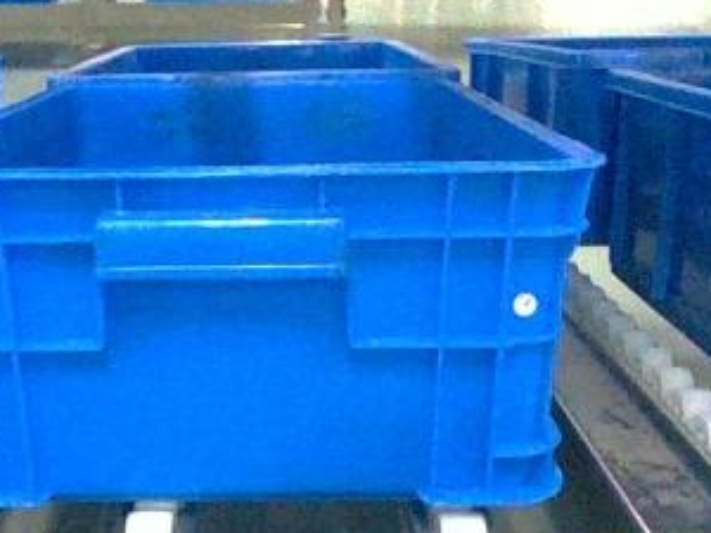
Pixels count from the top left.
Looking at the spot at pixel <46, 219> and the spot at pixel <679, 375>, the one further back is the spot at pixel <679, 375>.
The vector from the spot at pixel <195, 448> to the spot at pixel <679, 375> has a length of 31cm.
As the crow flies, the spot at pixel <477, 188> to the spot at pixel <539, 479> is 14cm.
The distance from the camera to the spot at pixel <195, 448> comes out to 42cm.
